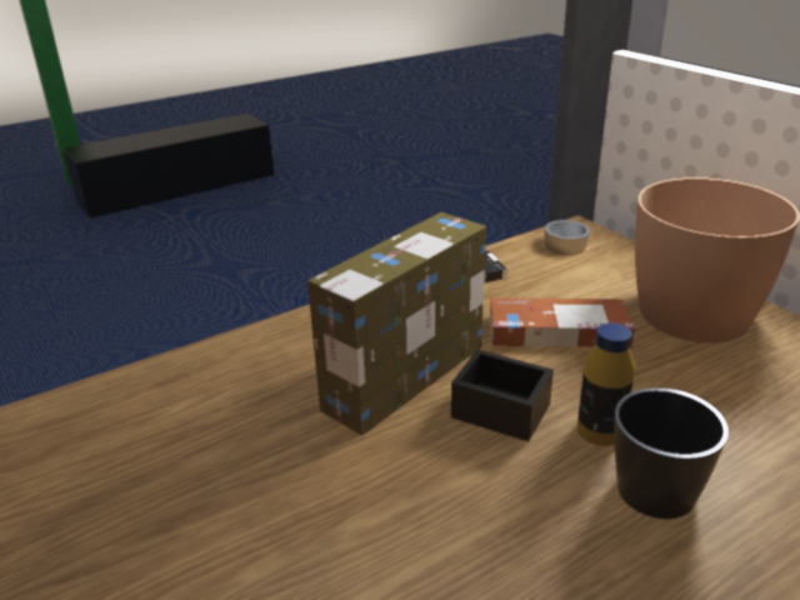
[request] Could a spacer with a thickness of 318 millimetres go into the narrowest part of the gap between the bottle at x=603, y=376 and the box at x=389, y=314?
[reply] No
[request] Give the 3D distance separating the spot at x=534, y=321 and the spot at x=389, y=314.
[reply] Around 226 millimetres
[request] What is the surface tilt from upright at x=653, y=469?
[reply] Around 6°
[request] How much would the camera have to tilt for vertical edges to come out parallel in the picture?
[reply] Around 30°
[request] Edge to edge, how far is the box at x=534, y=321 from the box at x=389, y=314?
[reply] Around 14 millimetres
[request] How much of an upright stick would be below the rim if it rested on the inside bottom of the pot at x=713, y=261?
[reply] Around 140 millimetres
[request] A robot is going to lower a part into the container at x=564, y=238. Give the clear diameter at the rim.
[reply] Around 53 millimetres
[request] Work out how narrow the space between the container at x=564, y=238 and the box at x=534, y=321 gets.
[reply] Around 163 millimetres
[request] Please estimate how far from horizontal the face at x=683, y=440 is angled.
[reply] Around 81°
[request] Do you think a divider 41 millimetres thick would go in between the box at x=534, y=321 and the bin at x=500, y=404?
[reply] Yes
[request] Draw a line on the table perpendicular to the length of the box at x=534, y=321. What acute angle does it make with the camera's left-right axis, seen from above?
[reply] Around 86°
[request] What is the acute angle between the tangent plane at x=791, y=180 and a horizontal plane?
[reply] Around 90°
